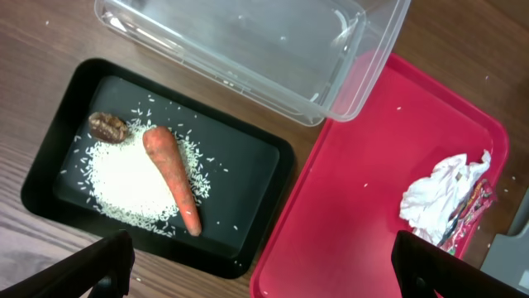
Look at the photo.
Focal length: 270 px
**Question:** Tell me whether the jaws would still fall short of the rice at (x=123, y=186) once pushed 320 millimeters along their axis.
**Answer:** No

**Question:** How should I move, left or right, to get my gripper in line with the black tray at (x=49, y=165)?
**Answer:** left

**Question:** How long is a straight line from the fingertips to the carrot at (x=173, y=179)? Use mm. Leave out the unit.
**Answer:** 248

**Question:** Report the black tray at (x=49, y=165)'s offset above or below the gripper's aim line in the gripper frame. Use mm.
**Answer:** down 77

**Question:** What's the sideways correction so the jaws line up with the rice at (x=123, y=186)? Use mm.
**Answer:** left 177

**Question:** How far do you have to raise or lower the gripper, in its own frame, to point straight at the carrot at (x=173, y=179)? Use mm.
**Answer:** down 100

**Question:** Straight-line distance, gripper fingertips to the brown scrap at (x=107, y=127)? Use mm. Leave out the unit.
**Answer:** 281

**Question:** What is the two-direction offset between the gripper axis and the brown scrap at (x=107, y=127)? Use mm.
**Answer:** left 179, down 38

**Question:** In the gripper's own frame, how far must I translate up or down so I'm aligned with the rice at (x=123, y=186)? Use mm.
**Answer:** down 117

